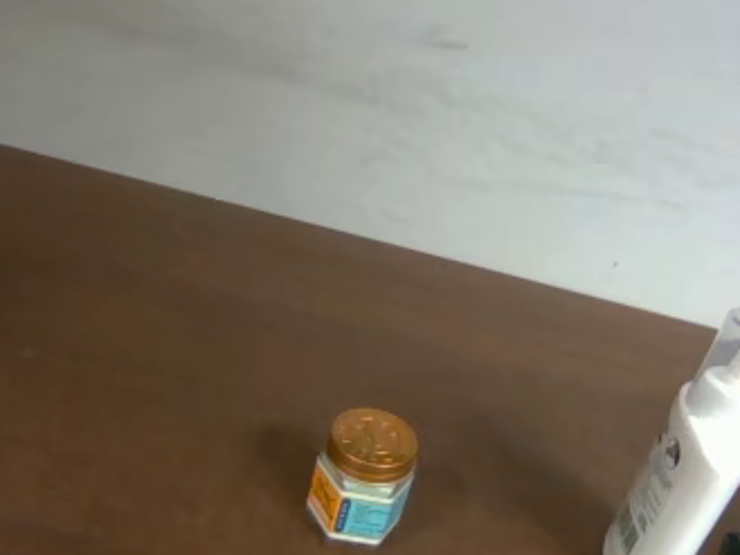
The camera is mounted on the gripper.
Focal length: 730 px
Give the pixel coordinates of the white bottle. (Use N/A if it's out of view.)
(687, 477)

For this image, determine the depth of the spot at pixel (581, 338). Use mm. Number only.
548

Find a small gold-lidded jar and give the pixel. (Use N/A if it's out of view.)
(365, 477)

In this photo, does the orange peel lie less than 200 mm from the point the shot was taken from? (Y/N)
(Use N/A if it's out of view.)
N/A

